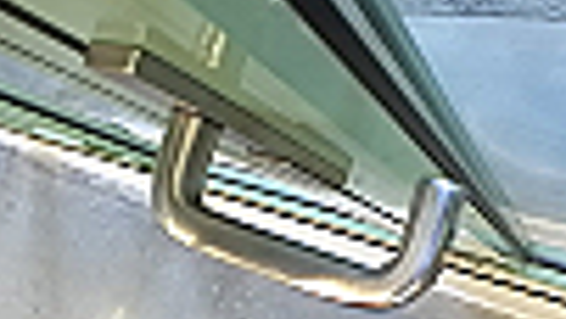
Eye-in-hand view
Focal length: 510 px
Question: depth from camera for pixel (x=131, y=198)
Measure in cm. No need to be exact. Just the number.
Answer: 175

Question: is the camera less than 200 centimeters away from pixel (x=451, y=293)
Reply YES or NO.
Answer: YES

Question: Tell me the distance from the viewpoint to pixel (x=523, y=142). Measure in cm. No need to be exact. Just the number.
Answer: 113

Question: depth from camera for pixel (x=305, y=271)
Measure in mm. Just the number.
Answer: 180

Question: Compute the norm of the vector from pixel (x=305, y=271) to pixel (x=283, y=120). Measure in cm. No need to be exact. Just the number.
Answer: 8

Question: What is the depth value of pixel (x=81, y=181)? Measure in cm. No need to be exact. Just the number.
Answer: 190

